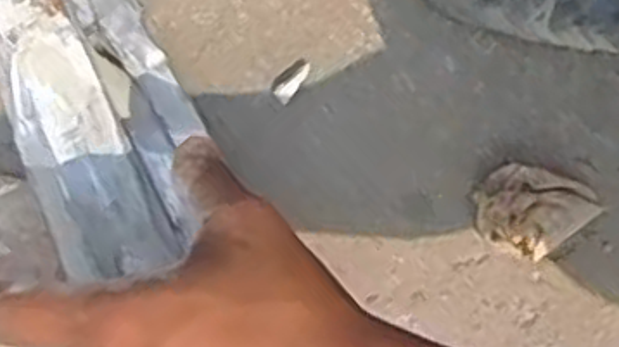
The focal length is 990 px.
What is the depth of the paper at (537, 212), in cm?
46.9
